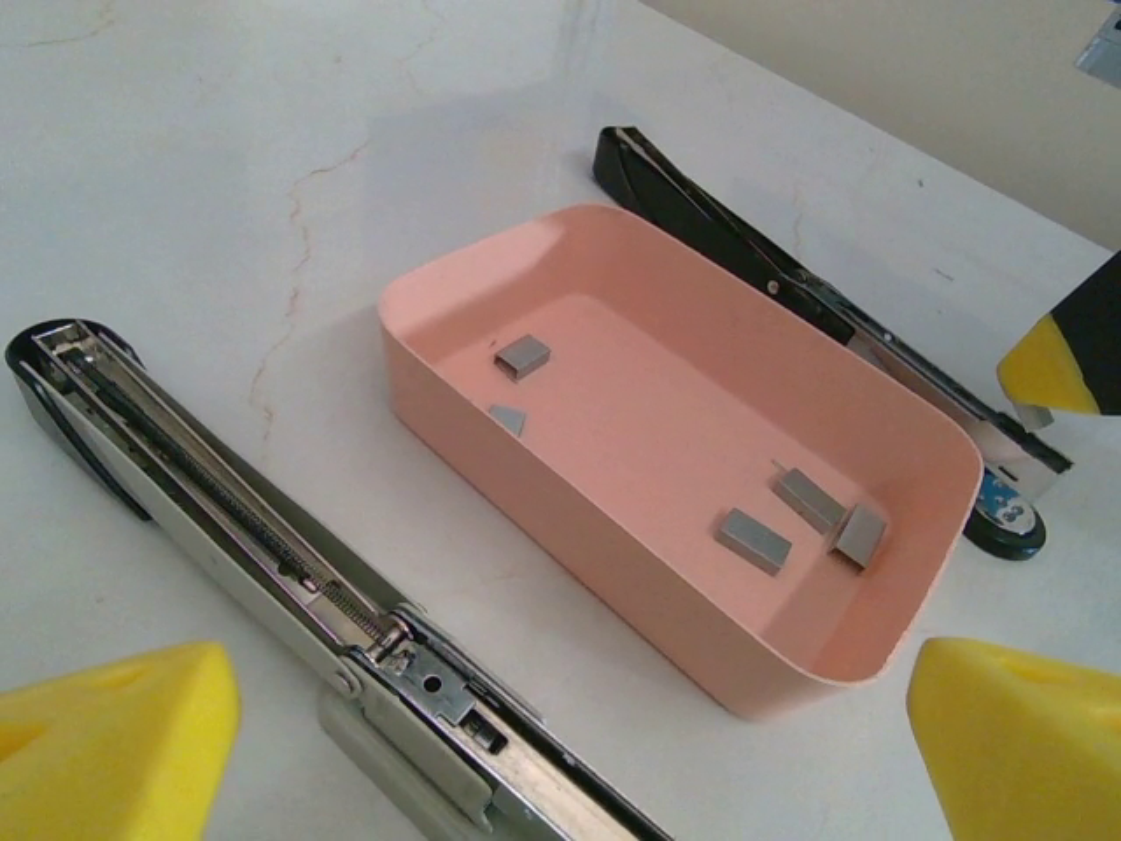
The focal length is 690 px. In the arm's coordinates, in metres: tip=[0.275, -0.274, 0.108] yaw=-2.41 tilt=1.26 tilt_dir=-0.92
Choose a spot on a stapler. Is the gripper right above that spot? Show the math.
Stapler: pixel (442, 734)
Where the gripper would land: (494, 825)
Error right in the image: about -0.013 m
Error up in the image: about 0.016 m
Image right, in the arm's axes = (cos(yaw), sin(yaw)) = (cos(-2.41), sin(-2.41)) = (-0.744, -0.668)
Image up, in the arm's axes = (-sin(yaw), cos(yaw)) = (0.668, -0.744)
Move = error right * image right + error up * image up = -0.013 * (-0.744, -0.668) + 0.016 * (0.668, -0.744) = (0.020, -0.003) m
Goal = tip + move = (0.275, -0.274) + (0.020, -0.003) = (0.295, -0.277) m
Length of the move = sqrt(0.020^2 + (-0.003)^2) = 0.02022 m
Lined up (within 0.02 m)? 0.02022 >= 0.02, so no
